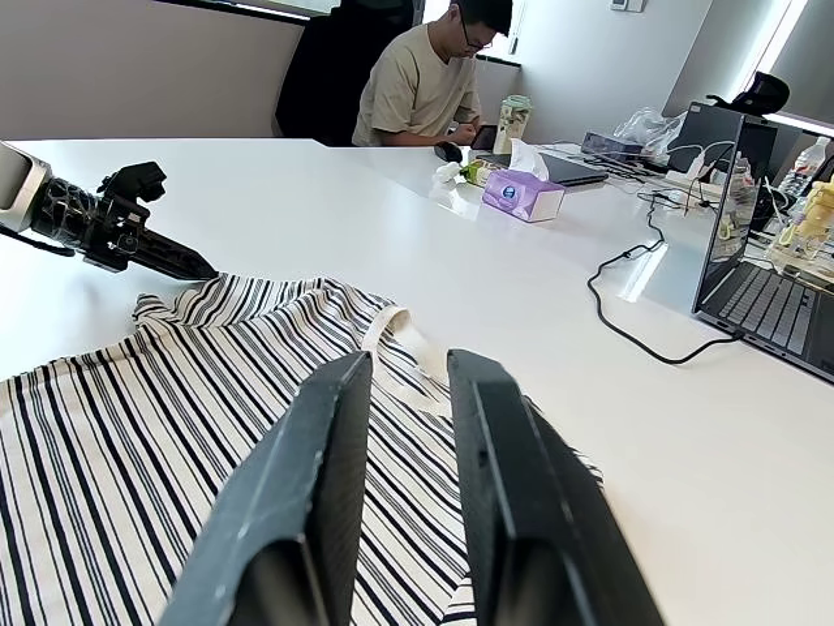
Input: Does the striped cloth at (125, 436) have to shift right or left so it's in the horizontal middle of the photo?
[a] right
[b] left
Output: [a]
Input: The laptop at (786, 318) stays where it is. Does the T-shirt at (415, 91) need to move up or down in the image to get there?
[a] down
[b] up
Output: [a]
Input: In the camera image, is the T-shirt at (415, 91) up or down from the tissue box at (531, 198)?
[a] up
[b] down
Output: [a]
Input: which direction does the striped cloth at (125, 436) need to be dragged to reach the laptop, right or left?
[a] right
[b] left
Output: [a]
